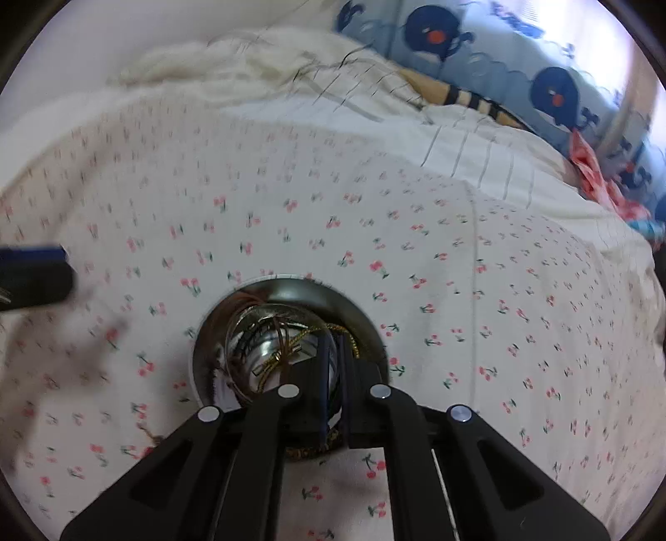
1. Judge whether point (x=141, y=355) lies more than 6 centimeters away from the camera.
Yes
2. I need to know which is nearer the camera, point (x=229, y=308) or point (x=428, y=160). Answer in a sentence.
Point (x=229, y=308) is closer.
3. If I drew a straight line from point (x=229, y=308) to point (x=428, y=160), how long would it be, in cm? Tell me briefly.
Roughly 41.1 centimeters in a straight line.
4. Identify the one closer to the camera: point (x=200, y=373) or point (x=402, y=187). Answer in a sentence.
I'd say point (x=200, y=373).
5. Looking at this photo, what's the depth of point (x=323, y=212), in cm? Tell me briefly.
Estimated at 25.0 centimeters.
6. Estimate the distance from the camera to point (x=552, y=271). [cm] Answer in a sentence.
The camera is 24.1 centimeters from point (x=552, y=271).
